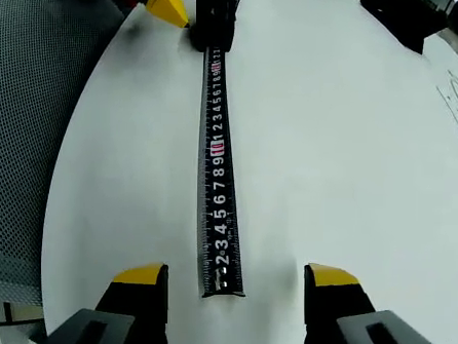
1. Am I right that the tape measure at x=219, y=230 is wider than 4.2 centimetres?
no
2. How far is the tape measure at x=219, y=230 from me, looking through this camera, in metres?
The depth is 0.131 metres.
